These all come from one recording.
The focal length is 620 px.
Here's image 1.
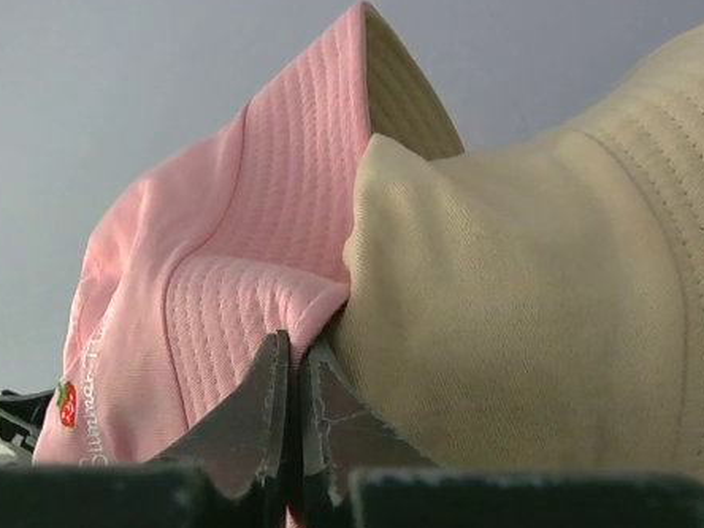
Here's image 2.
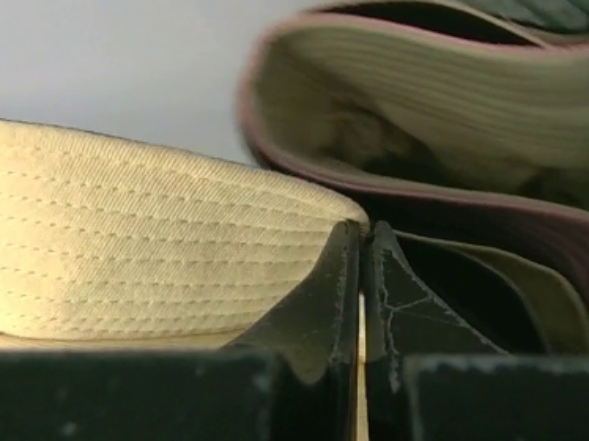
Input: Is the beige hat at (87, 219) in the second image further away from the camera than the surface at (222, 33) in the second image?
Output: No.
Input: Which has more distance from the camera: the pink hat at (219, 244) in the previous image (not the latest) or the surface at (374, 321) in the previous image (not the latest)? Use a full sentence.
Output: As for the surface at (374, 321) in the previous image (not the latest) and the pink hat at (219, 244) in the previous image (not the latest), the farther away is the pink hat at (219, 244) in the previous image (not the latest).
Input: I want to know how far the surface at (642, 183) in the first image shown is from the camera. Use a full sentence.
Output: The surface at (642, 183) in the first image shown sits 0.169 m from the camera.
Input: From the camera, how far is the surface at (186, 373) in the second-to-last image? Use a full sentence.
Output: The z-distance from the camera to the surface at (186, 373) in the second-to-last image is 0.149 m.
